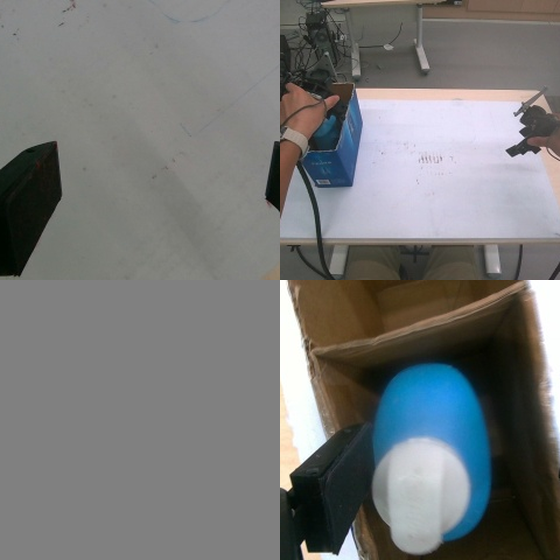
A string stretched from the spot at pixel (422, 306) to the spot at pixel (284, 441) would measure 9 in.
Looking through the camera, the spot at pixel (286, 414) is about 12 in away.
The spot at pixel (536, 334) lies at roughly 5 in from the camera.
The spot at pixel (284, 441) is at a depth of 13 in.
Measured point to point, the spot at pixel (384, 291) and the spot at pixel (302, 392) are 6 in apart.
